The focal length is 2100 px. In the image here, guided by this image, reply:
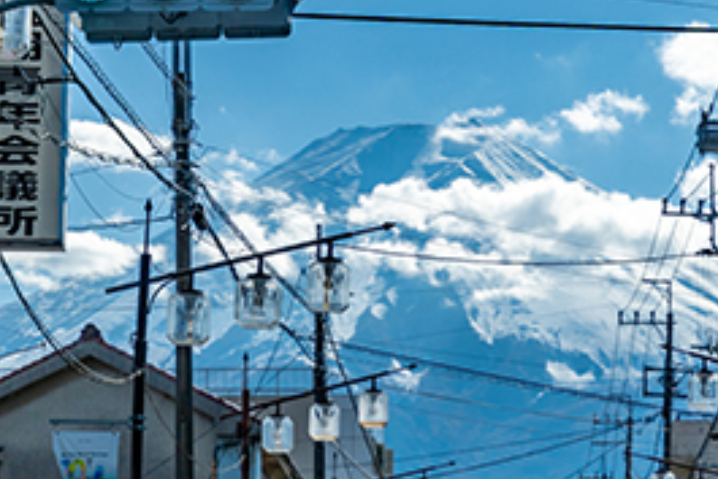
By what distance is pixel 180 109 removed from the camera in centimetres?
3415

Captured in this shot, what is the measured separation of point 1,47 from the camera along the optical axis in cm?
1815

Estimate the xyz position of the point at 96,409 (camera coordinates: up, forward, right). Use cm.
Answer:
(-457, 5693, -705)

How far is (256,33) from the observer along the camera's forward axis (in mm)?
13971

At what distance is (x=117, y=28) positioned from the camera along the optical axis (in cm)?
1376

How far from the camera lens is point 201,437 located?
57.6 meters

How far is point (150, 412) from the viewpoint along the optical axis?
5791 centimetres

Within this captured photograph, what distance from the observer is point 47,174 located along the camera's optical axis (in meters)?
30.6

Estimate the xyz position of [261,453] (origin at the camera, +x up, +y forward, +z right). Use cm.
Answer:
(-587, 5826, -268)

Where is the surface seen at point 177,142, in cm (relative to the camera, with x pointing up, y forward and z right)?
(158, 3408, -294)

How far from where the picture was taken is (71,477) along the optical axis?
127ft

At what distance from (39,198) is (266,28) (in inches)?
677

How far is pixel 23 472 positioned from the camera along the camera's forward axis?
56.1 m
